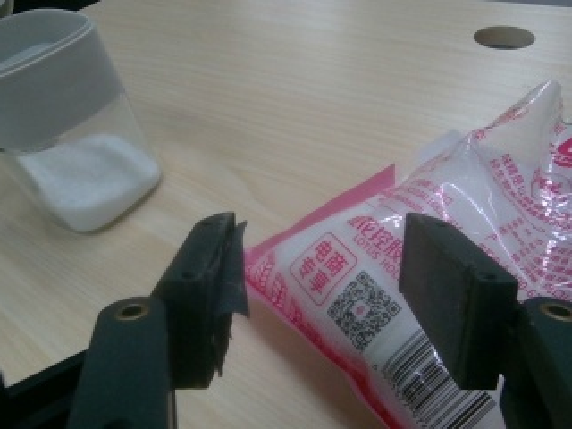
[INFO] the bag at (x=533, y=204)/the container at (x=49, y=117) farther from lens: container
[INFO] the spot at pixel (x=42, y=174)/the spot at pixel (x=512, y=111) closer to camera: spot at pixel (x=512, y=111)
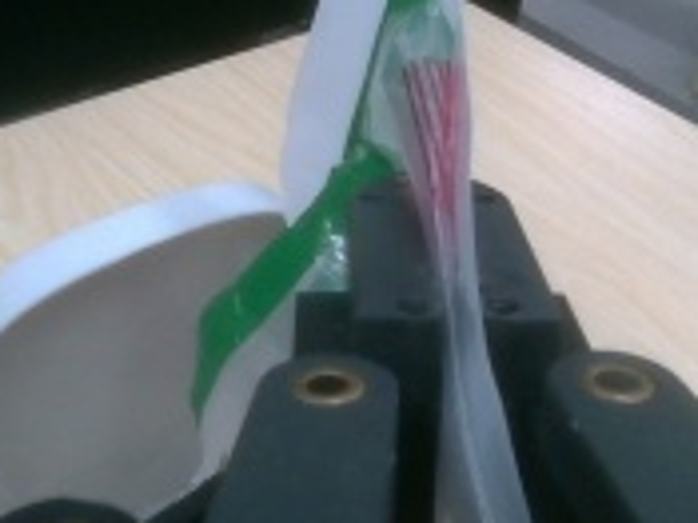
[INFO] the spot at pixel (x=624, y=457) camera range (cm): 6.5
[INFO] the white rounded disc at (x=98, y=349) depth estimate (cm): 15.0
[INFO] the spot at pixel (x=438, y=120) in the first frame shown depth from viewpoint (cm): 27.2
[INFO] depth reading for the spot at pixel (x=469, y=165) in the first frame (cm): 15.3
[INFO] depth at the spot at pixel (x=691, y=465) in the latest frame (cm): 6.4
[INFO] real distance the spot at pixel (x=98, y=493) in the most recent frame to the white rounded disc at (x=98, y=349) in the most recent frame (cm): 3.7
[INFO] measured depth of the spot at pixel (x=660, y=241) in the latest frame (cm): 42.9
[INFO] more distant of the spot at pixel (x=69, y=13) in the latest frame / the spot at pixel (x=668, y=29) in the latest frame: spot at pixel (x=668, y=29) in the latest frame
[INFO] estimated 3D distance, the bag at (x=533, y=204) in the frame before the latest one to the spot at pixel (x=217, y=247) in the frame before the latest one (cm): 12.6
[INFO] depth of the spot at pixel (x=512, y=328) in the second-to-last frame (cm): 6.8
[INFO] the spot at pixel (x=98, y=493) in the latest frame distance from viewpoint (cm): 17.1
